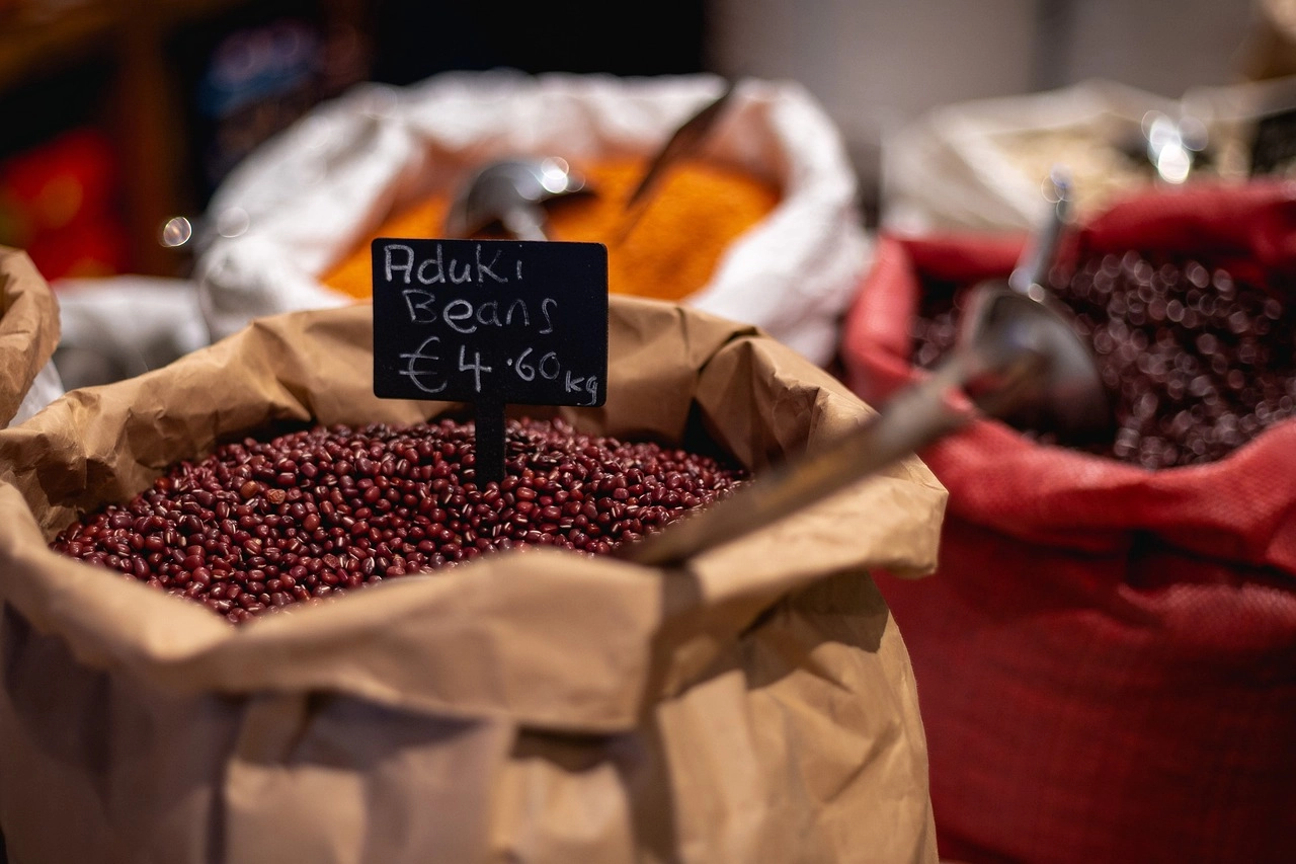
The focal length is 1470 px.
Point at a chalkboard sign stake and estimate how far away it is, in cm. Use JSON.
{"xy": [490, 442], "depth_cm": 64.7}
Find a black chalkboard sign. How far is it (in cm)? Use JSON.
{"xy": [490, 326], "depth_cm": 62.8}
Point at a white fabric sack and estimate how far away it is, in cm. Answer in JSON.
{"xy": [538, 116], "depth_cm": 117.2}
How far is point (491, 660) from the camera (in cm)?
47.4
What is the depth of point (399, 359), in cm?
63.7
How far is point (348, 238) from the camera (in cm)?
102.2
